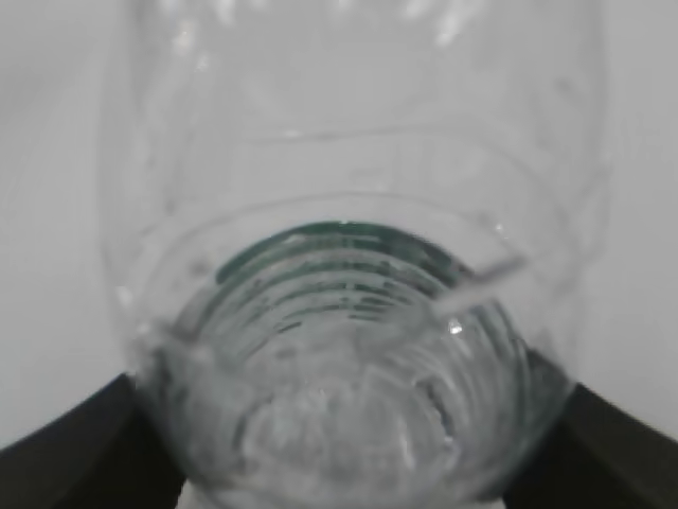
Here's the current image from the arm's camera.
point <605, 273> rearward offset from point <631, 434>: 12.0 centimeters
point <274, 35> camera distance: 32.0 centimeters
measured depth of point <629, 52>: 30.2 centimeters
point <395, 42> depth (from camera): 32.0 centimeters
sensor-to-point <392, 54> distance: 31.4 centimeters
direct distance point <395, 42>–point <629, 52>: 13.5 centimeters
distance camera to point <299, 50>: 31.4 centimeters
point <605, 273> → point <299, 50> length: 21.2 centimeters
